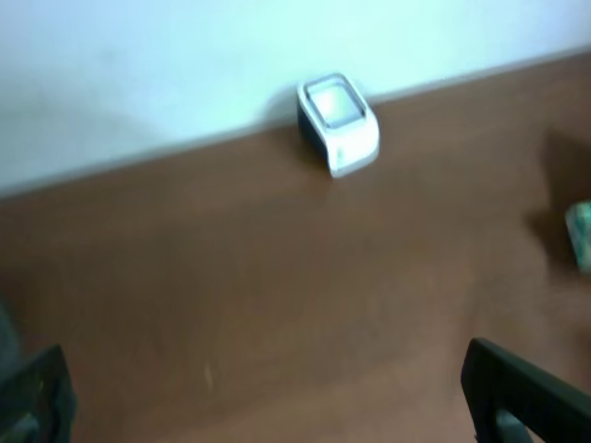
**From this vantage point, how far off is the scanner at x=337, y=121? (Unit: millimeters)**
Depth: 590 mm.

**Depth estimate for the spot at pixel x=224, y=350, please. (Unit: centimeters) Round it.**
Maybe 46 cm.

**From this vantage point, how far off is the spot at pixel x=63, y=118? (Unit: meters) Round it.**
I'd say 0.57 m.

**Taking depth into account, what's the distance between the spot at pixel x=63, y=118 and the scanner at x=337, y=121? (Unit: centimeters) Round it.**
Straight line: 40 cm.

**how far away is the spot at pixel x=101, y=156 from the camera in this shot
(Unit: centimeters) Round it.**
About 64 cm.

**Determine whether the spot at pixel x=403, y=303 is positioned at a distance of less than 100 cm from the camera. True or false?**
true

